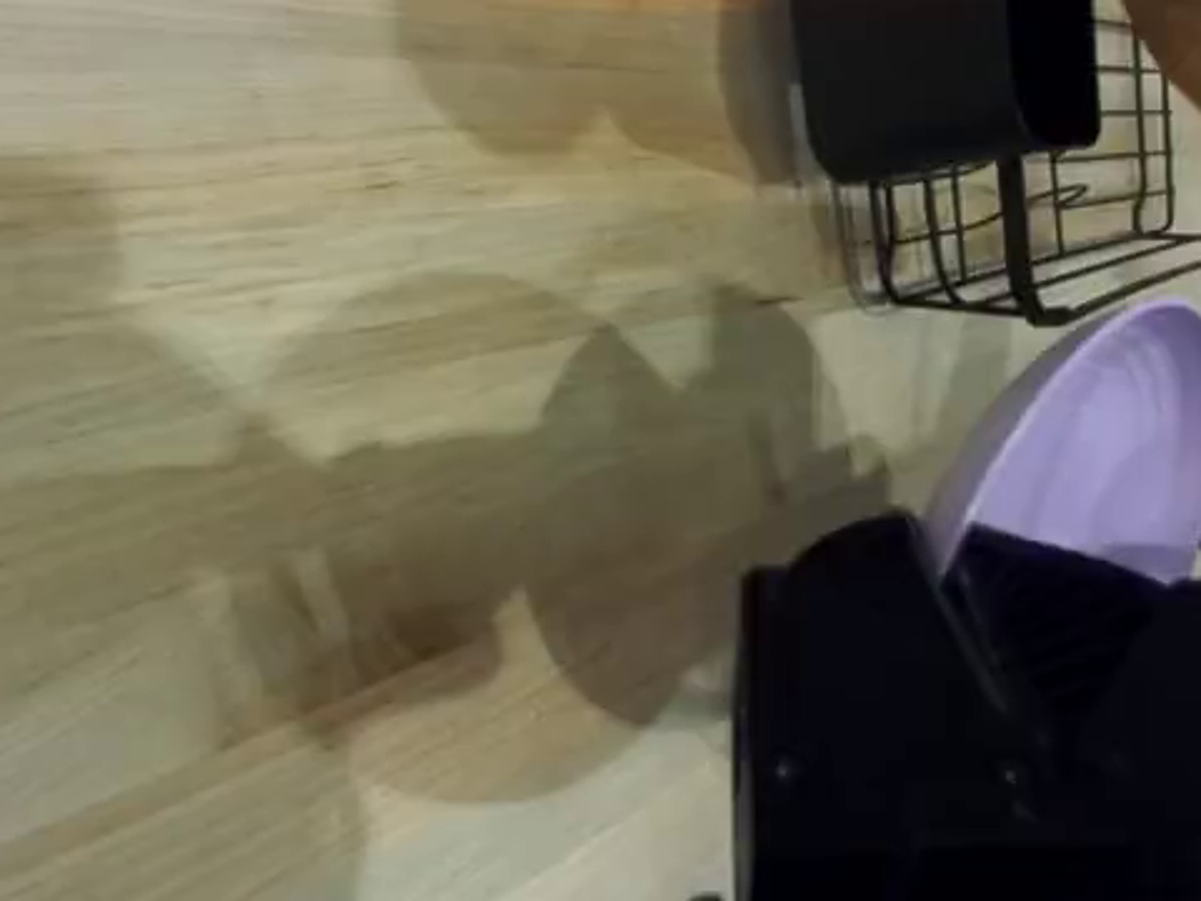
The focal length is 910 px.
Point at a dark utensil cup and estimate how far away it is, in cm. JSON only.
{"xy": [952, 83], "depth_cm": 29.7}
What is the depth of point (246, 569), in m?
0.252
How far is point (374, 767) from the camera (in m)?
0.280
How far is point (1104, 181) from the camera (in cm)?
62.3
